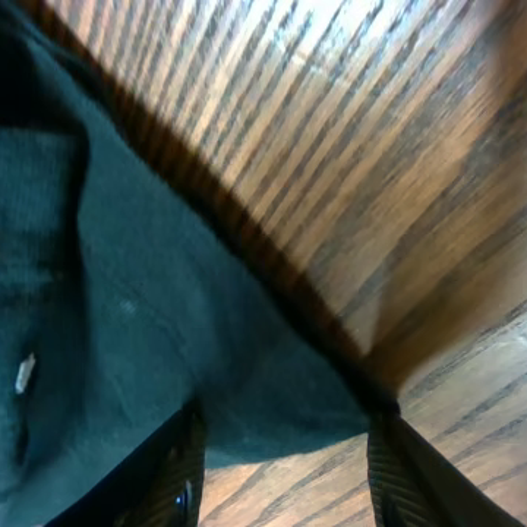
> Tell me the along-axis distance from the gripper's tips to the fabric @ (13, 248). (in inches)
Something like 0.5 in.
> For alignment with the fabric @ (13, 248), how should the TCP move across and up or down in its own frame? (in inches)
Move the gripper 2.1 in left and 1.4 in up.
